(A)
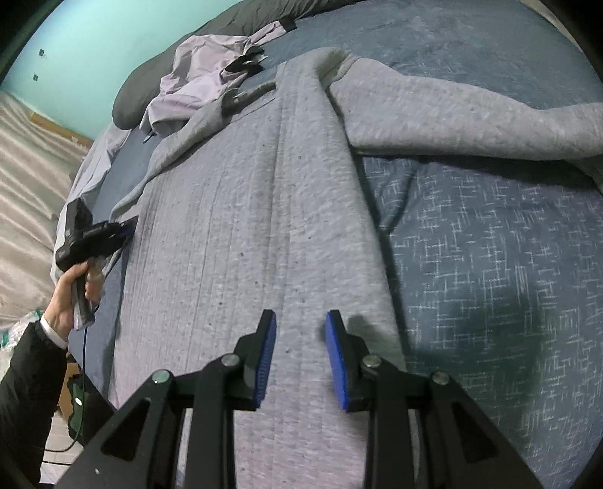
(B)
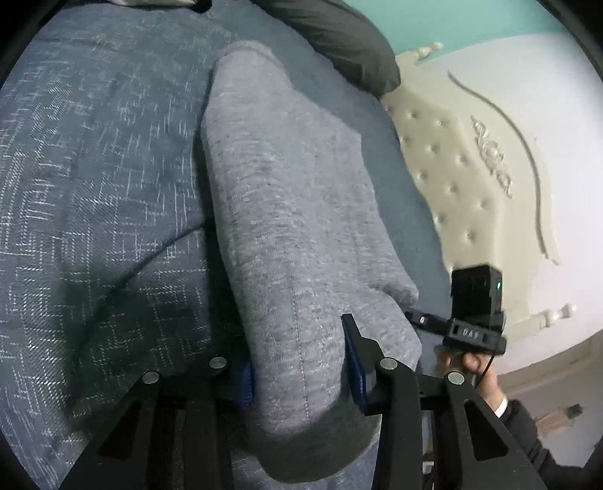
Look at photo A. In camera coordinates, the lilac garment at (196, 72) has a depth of 19.7 in.
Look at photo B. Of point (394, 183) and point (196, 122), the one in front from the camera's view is point (196, 122).
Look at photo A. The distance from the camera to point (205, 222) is 10.2 in.
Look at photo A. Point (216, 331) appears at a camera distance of 7.7 in.
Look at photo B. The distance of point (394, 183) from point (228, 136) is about 22.6 in.
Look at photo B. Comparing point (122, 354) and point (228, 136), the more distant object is point (228, 136).
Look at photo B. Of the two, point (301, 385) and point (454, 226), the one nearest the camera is point (301, 385).
